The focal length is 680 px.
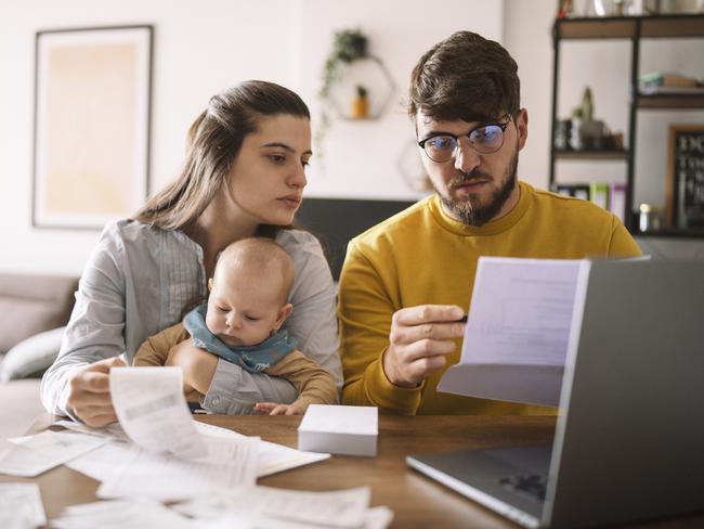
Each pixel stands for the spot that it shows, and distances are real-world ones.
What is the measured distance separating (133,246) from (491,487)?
96cm

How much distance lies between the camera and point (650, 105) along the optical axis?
10.2 feet

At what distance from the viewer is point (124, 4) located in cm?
396

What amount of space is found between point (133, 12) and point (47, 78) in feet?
2.23

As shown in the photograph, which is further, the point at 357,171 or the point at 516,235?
the point at 357,171

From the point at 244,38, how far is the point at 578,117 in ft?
6.16

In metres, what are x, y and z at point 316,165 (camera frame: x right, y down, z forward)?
(-0.18, -0.52, 3.55)

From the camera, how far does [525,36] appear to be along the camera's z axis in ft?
11.2

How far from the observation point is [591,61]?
3.35 m

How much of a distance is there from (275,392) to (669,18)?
256 centimetres

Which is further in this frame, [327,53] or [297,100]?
[327,53]

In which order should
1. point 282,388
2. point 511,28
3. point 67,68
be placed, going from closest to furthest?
point 282,388
point 511,28
point 67,68

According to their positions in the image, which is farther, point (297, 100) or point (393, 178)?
point (393, 178)

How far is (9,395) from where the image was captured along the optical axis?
109 inches

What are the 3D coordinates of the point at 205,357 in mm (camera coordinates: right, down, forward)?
(-287, 181, 1334)

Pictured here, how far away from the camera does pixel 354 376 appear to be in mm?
1480

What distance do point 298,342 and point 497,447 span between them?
0.60 metres

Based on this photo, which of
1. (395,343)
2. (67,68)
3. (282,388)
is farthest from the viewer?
(67,68)

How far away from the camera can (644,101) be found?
3.07m

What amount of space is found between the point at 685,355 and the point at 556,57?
2.56 meters

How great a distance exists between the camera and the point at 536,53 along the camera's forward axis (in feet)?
11.2

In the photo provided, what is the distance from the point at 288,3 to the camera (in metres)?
3.74

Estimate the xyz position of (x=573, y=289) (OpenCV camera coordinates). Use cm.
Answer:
(24, 3, 73)
